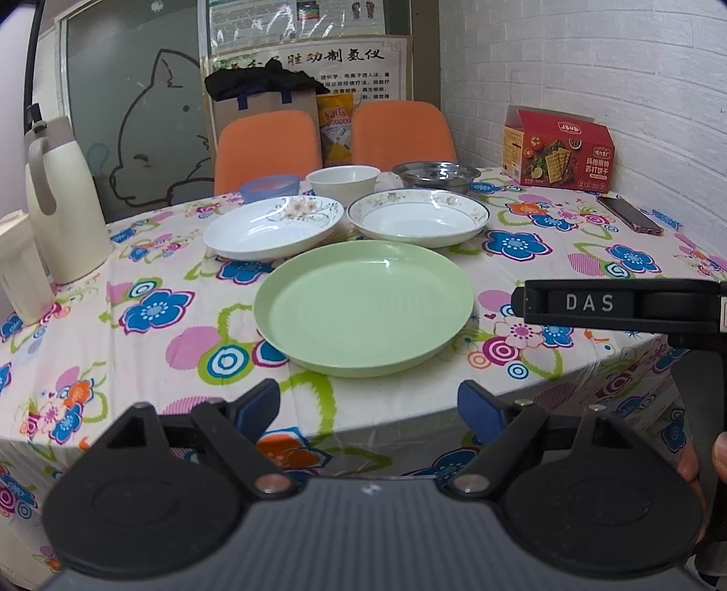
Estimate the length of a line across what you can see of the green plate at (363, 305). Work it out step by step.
True span ≈ 17.4 cm
Edges: (254, 316), (473, 301)
Span in pixels = √((473 - 254)² + (316 - 301)²) = 220 px
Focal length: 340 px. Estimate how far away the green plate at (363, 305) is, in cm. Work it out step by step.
Depth = focal length · true span / span in pixels = 340 · 17.4 / 220 = 26.9 cm
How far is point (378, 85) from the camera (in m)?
1.310
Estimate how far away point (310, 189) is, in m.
0.596
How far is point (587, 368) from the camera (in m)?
0.218
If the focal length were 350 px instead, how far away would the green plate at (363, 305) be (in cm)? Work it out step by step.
Depth = focal length · true span / span in pixels = 350 · 17.4 / 220 = 27.7 cm
